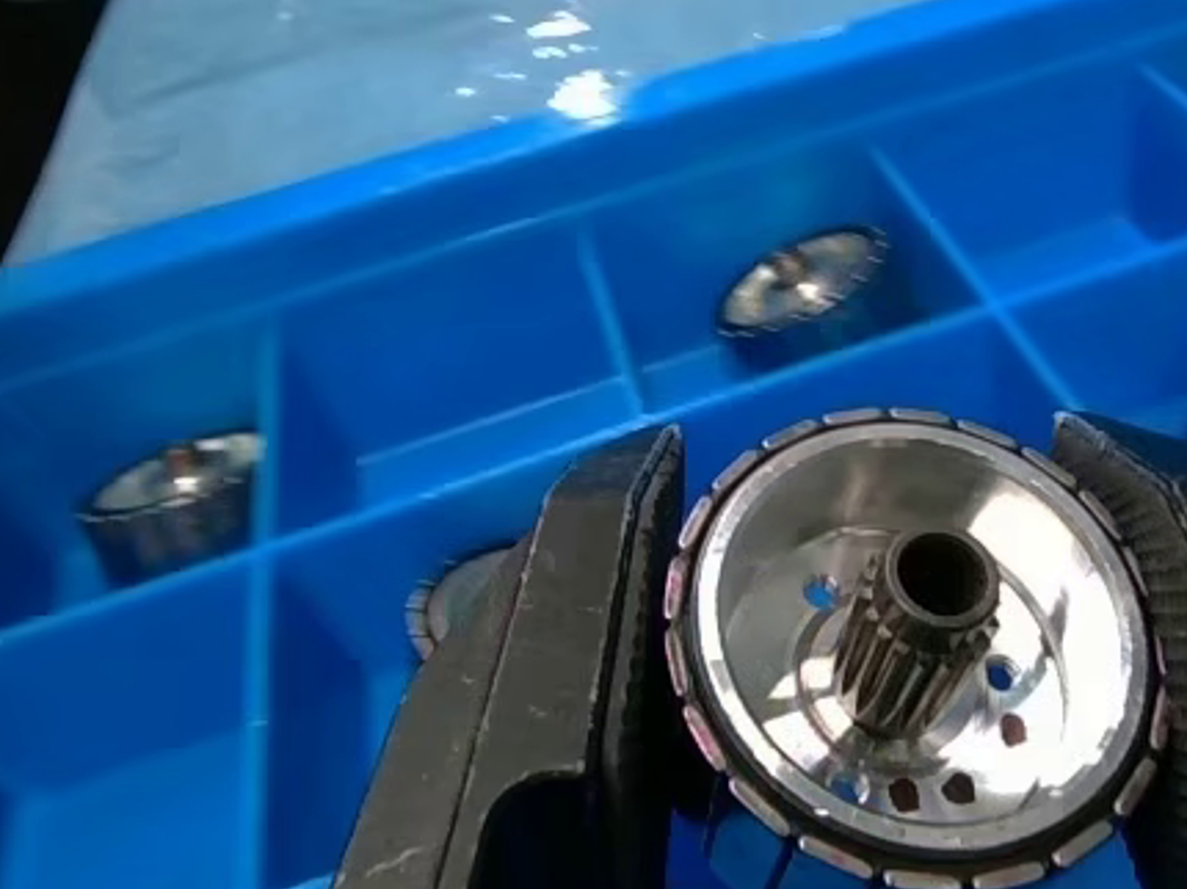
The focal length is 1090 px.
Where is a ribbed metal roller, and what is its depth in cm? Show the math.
Position in the image: (915, 666)
Edge pixels: (686, 720), (1145, 625)
Size in the image = √((1145 - 686)² + (720 - 625)²) = 469 px
Real size ≈ 3.4 cm
Depth = focal length × real size / size in the image = 1090 × 3.4 / 469 = 7.9 cm
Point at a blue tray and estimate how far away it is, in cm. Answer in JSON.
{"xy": [125, 777], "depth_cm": 15.8}
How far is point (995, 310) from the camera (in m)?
0.157
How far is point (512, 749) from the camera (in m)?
0.063
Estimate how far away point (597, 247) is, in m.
0.185
